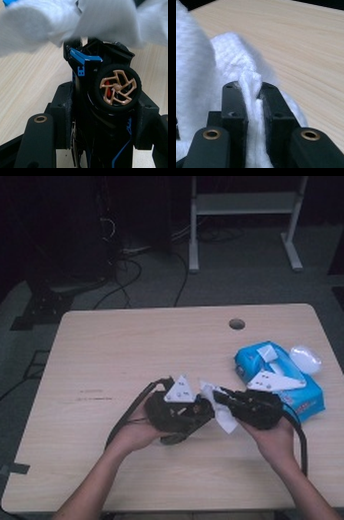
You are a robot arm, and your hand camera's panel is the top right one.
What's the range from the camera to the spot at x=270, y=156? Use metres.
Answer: 0.081 m
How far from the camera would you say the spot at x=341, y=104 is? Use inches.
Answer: 10.9 in
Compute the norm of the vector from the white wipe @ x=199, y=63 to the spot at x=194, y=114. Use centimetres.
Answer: 2.4 cm
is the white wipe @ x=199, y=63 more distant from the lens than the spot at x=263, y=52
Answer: No
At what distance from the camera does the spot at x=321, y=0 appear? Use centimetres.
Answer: 163.6 cm
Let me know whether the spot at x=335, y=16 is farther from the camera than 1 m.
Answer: No
